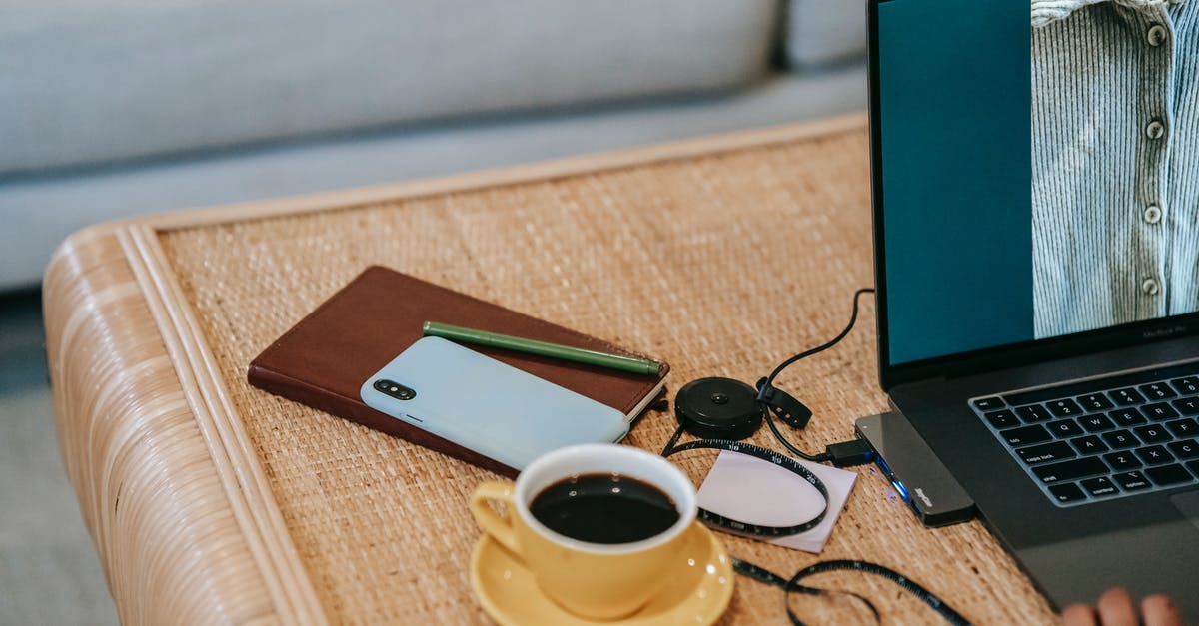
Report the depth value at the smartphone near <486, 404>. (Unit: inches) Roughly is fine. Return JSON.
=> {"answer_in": 34}
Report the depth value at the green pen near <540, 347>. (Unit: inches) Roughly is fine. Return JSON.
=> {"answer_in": 36}
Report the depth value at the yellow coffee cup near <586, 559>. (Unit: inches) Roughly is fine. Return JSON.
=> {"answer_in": 29}
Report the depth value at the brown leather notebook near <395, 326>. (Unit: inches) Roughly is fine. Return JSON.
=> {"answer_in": 37}
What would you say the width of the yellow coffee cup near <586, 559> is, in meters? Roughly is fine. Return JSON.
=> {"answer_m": 0.10}
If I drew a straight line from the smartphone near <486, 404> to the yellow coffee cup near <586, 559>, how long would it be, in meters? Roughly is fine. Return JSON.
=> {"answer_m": 0.16}
